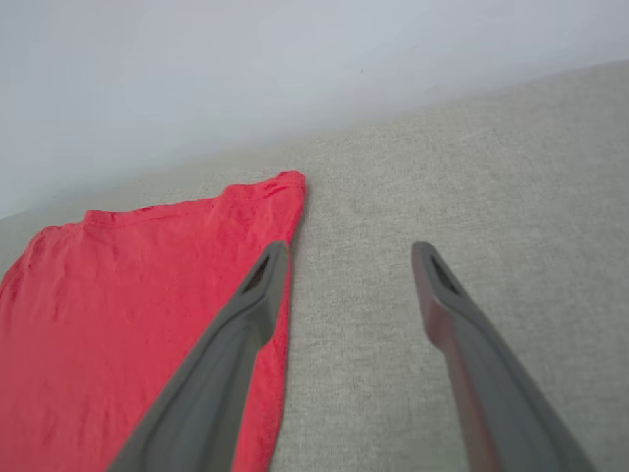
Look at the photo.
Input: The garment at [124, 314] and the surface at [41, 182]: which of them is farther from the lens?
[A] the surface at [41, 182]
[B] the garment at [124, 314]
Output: [A]
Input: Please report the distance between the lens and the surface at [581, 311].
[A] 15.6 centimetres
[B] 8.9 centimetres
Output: [A]
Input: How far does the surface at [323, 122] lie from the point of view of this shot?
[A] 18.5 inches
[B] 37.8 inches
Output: [A]
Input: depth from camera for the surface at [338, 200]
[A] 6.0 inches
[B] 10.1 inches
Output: [B]
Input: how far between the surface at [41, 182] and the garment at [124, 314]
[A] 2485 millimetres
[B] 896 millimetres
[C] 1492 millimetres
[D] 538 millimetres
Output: [D]
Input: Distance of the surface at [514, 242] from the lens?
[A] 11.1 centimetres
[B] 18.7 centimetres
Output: [B]
